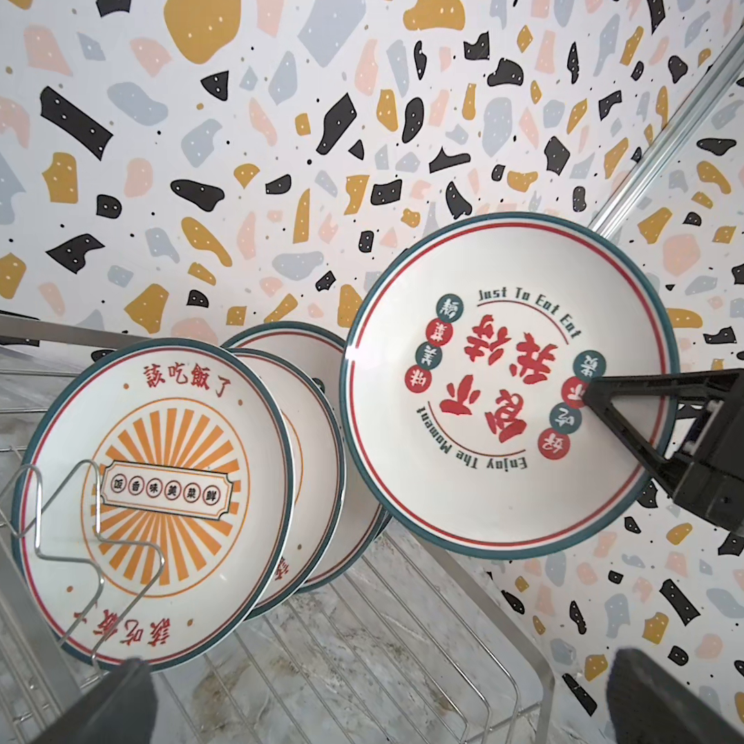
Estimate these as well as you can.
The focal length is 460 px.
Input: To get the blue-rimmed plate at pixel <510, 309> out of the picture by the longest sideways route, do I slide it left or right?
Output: left
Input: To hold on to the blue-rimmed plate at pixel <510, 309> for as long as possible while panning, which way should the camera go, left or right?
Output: right
